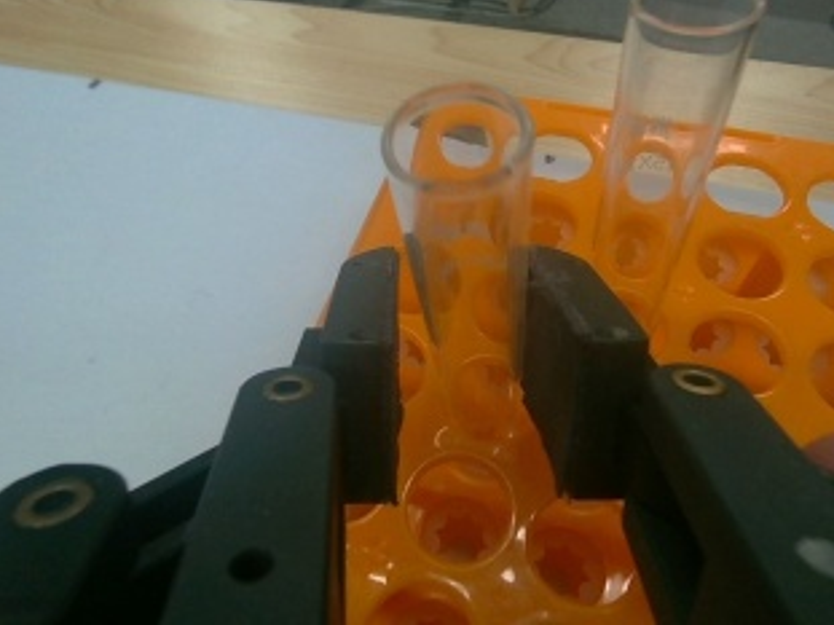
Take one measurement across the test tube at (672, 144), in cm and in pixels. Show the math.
Physical size ≈ 1.6 cm
Edge pixels: (613, 124), (712, 158)
Apparent size = sqrt((712 - 613)^2 + (158 - 124)^2) = 105 px
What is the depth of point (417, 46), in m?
0.29
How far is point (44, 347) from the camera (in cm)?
18.7
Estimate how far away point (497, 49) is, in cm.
28.3
